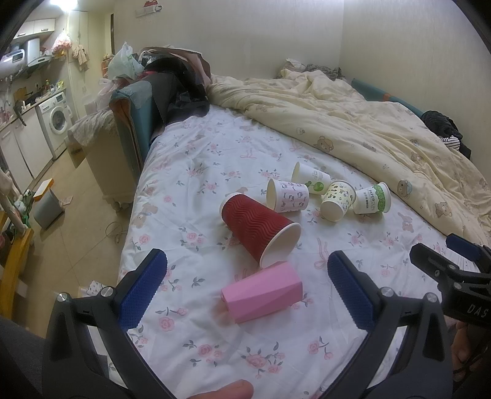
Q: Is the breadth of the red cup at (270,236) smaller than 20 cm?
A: yes
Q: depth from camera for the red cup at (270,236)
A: 24.4 cm
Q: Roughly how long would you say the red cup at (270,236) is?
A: 13.4 cm
